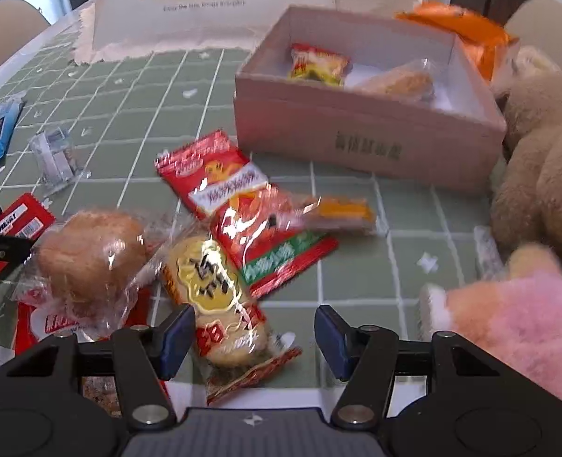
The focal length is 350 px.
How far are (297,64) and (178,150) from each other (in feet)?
0.540

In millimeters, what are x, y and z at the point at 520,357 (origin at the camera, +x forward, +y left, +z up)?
(128, -115, -60)

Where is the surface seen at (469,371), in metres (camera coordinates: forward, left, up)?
(0.072, -0.048, -0.035)

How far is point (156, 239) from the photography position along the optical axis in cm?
18.4

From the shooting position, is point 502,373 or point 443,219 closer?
point 502,373

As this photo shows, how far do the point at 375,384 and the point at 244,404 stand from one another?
0.113 metres

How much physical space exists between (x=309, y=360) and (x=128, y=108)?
297mm

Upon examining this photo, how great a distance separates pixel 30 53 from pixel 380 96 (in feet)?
2.202

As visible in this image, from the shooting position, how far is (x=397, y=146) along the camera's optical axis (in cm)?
23.4

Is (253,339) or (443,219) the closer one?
(253,339)

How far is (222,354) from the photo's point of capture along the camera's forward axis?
0.156 m

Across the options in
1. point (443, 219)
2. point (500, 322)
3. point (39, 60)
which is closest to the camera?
point (500, 322)

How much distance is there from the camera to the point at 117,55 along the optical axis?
0.409 meters

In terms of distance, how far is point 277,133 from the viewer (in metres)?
0.251

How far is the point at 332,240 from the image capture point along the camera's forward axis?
0.217 meters

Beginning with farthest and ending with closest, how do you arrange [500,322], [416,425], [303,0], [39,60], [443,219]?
[39,60] → [303,0] → [443,219] → [500,322] → [416,425]

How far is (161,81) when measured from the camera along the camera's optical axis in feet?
1.150

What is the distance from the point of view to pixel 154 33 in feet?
1.346

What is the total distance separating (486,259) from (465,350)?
6.18 inches

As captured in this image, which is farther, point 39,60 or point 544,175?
point 39,60

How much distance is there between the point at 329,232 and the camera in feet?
0.729

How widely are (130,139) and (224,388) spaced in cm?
23.0

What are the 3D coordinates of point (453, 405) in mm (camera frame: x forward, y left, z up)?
(56, -35, -35)
